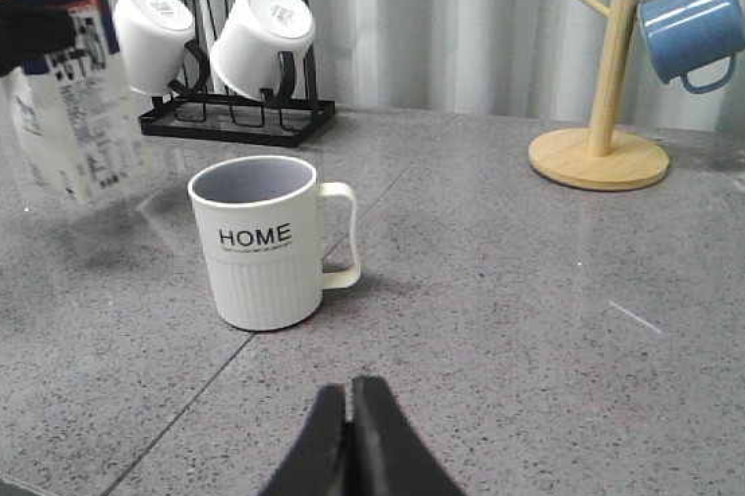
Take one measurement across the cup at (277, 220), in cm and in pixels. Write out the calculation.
Physical size ≈ 11.5 cm
Endpoints: (263, 156), (301, 320)
Size in pixels = √((301 - 263)² + (320 - 156)²) = 168 px
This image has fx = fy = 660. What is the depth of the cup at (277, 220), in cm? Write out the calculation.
Distance = focal length × physical size / size in pixels = 660 × 11.5 / 168 = 45.2 cm
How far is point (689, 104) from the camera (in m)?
0.74
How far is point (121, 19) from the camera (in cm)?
70.2
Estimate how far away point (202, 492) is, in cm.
33.5
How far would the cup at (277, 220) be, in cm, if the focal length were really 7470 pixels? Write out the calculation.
Distance = focal length × physical size / size in pixels = 7470 × 11.5 / 168 = 511.3 cm
